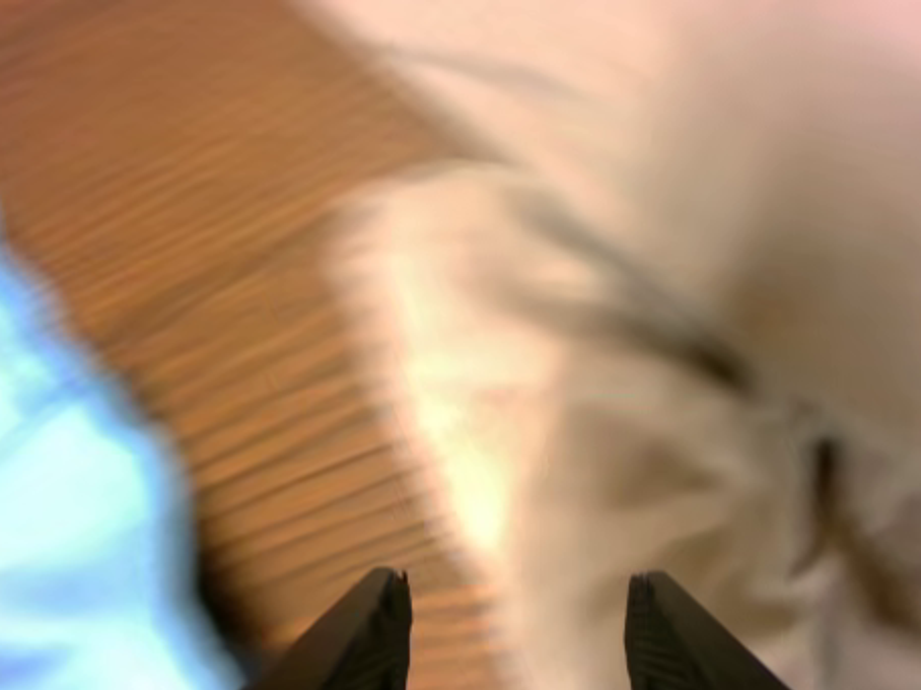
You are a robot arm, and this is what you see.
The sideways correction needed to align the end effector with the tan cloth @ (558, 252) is 1.1 centimeters right.
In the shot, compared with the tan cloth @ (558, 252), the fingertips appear lower.
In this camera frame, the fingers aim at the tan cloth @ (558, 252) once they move up.
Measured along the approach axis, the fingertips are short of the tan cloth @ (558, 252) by 10.4 centimeters.
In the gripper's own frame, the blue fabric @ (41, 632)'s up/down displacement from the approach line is 12.5 centimeters down.
